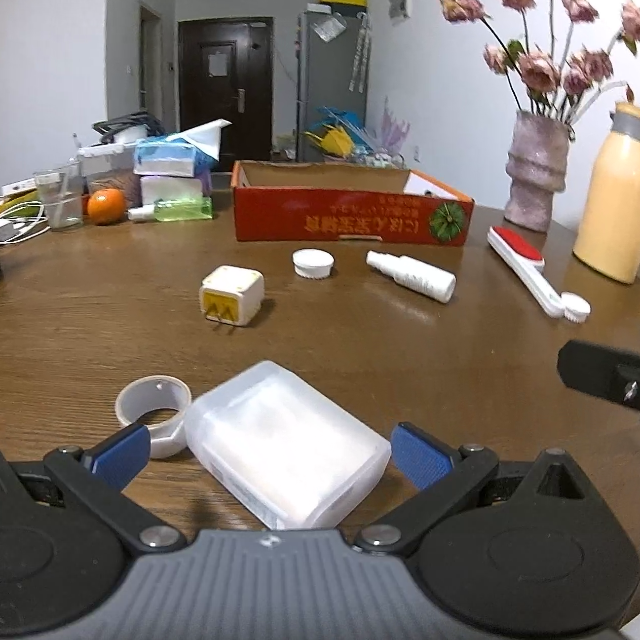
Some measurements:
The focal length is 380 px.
Seen from the camera, in which direction would pushing the white spray bottle at (412, 276) sideways first bring it nearer to the white cap at (312, 262): right or left? Answer in JSON.
Answer: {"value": "left"}
Of the white spray bottle at (412, 276) or the white plug adapter, which one would someone be wrong to call the one on the left in this photo? Answer in JSON.
Answer: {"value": "the white spray bottle"}
